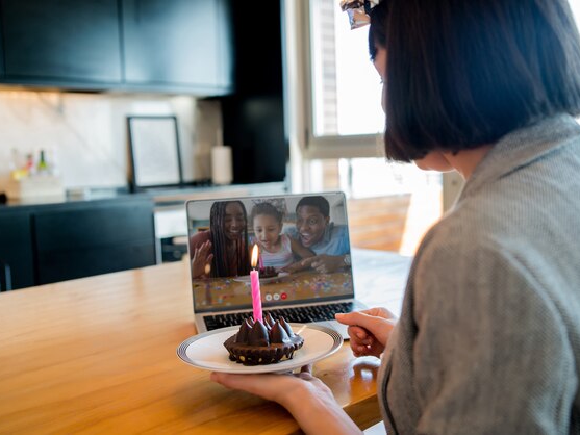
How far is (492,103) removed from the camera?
27.1 inches

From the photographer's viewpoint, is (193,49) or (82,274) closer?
(82,274)

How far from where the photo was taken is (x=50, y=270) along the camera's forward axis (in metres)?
3.14

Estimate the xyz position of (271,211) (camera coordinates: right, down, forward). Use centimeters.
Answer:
(-4, -1, 133)

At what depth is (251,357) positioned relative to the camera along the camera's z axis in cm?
92

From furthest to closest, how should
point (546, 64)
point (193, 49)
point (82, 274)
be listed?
point (193, 49) > point (82, 274) > point (546, 64)

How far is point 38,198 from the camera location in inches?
132

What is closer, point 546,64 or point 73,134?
point 546,64

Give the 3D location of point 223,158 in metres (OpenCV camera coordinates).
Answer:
(-0.46, -0.41, 4.29)

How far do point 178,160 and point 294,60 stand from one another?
41.6 inches

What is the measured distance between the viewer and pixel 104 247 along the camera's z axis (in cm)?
330

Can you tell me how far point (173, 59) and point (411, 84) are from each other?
3290 millimetres

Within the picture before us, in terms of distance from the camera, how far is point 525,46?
69 centimetres

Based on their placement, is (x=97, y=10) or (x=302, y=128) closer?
(x=97, y=10)

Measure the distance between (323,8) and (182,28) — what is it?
104 centimetres

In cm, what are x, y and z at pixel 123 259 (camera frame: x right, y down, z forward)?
(-91, 23, 339)

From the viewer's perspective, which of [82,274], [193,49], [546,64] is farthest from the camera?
[193,49]

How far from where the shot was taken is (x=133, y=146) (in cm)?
399

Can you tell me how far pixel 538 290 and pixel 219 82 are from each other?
12.1ft

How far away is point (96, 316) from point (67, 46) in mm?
2394

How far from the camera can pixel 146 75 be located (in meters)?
3.67

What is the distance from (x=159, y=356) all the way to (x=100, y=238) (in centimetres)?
231

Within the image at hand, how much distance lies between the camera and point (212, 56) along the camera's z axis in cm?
400
